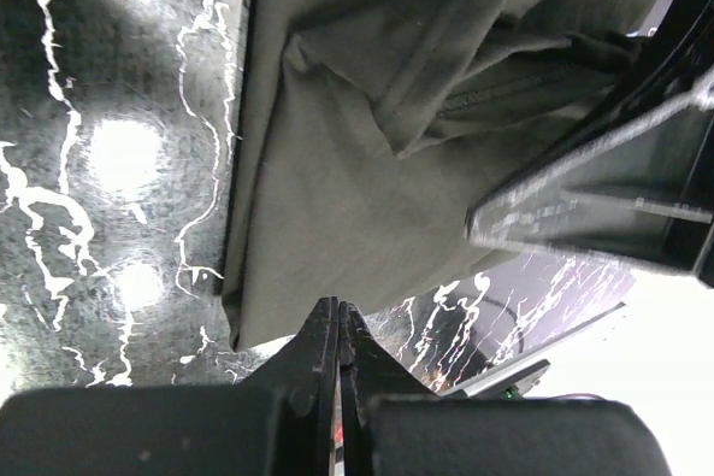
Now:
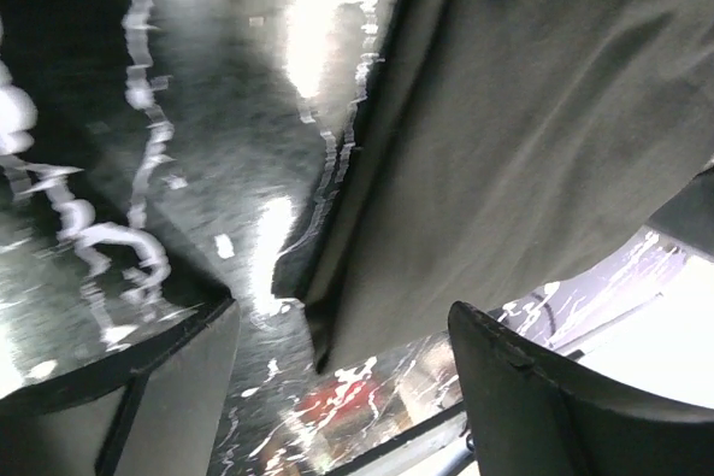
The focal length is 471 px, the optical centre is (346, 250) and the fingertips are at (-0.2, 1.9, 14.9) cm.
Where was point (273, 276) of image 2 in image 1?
[186, 245]
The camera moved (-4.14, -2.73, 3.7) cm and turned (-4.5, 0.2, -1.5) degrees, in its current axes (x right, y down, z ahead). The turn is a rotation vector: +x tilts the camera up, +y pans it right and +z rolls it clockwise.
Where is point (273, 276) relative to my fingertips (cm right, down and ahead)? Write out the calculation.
Match in image 1: (186, 245)
Lens distortion: small
Corrected for the turn = (186, 245) rotated by (4.5, -0.2, 1.5) degrees = (184, 204)
Disparity in x = 184 - 273 = -89 px
Pixels from centre = 184 - 346 = -162 px
Depth = (focal length * move right - pixels from centre * move ahead) / disparity = (471 * (-4.14) - (-162) * 3.7) / (-89) = (-1949.94 - (-599.4)) / (-89) = -1350.54 / (-89) = 15.2 cm
Right of the camera = (x - centre x) * depth / focal length = (273 - 346) * 15.2 / 471 = -2.4 cm
Down from the camera = (y - centre y) * depth / focal length = (276 - 250) * 15.2 / 471 = 0.8 cm
From the fingertips = (right, down, depth) - fingertips = (-2.4, 0.8, 15.2) - (-0.2, 1.9, 14.9) = (-2.2, -1.1, 0.3) cm
Between the fingers? maybe
